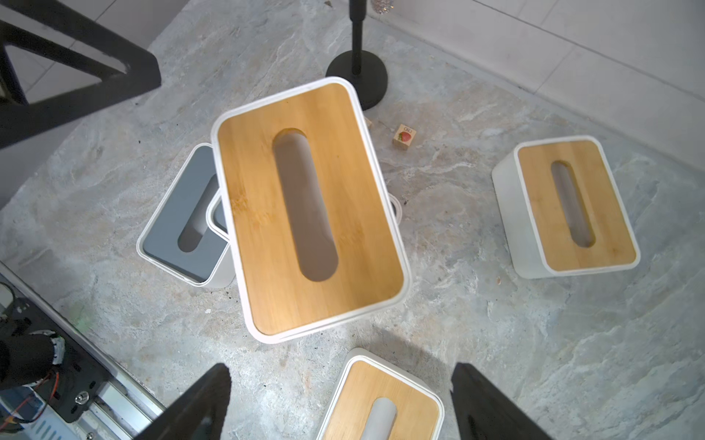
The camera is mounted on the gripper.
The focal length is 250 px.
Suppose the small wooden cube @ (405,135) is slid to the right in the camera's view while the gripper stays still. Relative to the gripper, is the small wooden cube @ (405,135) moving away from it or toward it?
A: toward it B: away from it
B: away from it

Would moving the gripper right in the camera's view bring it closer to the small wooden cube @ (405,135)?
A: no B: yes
B: yes

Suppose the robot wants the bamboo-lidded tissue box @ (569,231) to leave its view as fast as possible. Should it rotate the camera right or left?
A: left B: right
A: left

